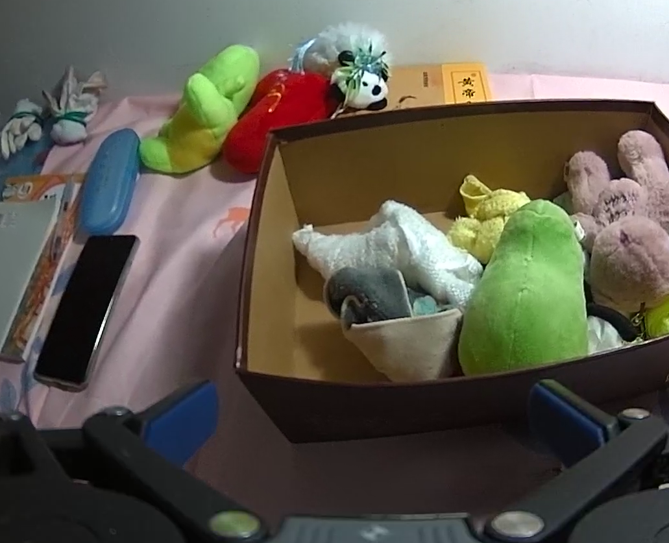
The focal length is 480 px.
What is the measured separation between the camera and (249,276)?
0.285 m

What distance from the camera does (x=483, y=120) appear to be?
363mm

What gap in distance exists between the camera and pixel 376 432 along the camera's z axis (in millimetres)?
300

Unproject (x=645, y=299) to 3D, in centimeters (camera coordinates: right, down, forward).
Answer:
(21.0, 2.0, 28.0)

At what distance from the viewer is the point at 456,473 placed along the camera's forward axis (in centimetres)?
29.2

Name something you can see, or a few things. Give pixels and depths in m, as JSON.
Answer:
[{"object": "blue case", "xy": [110, 180], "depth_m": 0.515}, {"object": "panda toy", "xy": [360, 69], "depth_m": 0.528}, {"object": "red plush", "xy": [269, 115], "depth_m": 0.509}, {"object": "mauve bunny", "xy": [632, 231], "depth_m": 0.276}, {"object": "grey box", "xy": [0, 287], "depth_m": 0.492}, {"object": "phone", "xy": [87, 300], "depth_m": 0.450}]

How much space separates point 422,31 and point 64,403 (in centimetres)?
59.0

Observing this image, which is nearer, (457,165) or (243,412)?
(243,412)

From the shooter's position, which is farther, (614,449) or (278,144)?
(278,144)

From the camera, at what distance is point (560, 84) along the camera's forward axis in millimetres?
549

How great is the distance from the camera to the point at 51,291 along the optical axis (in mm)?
479

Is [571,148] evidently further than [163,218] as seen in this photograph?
No

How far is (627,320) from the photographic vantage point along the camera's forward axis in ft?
0.905

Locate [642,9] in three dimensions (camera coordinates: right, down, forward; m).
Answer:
(0.385, -0.339, 0.459)

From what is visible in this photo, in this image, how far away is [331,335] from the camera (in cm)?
37.6

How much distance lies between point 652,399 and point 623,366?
106 millimetres

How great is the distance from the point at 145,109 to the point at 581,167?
2.006 feet

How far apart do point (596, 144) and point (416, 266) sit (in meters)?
0.206
